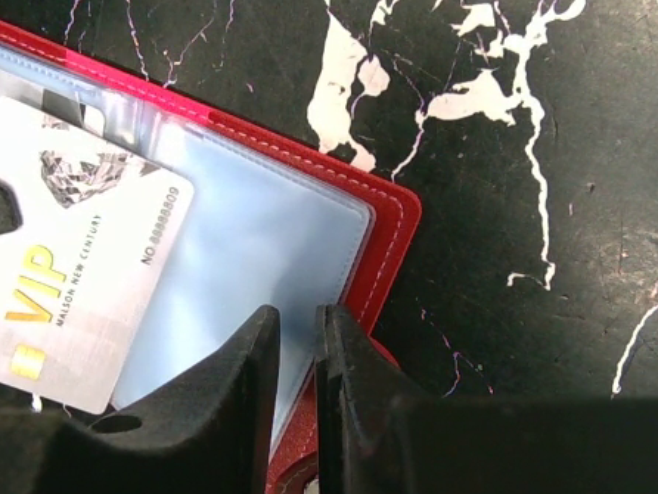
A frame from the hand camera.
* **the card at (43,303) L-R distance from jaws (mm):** left by 74
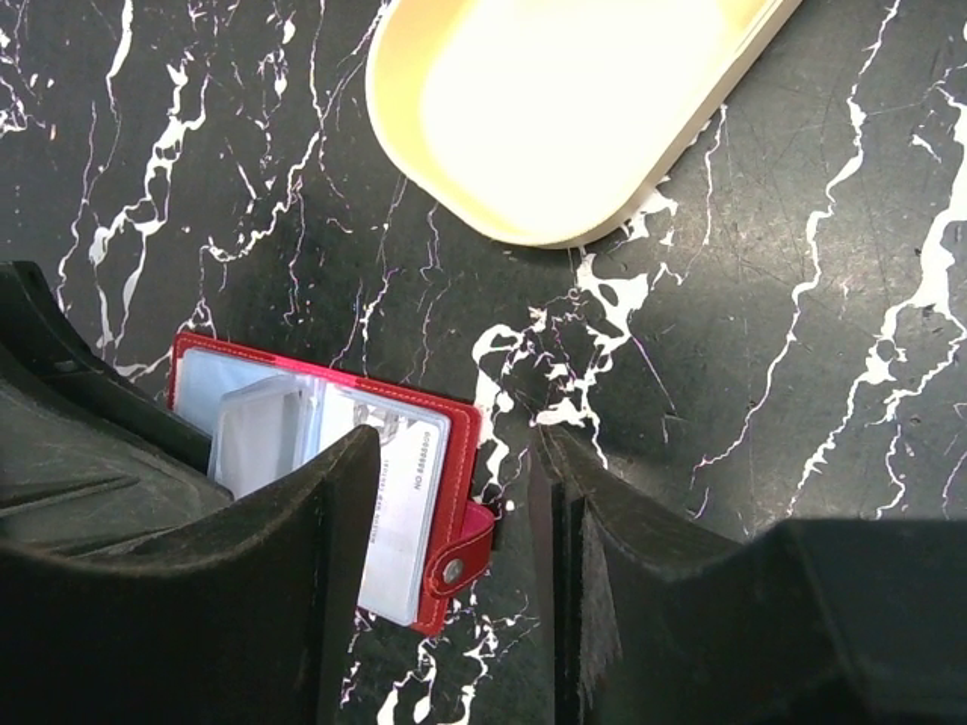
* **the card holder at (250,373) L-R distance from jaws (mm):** left by 96
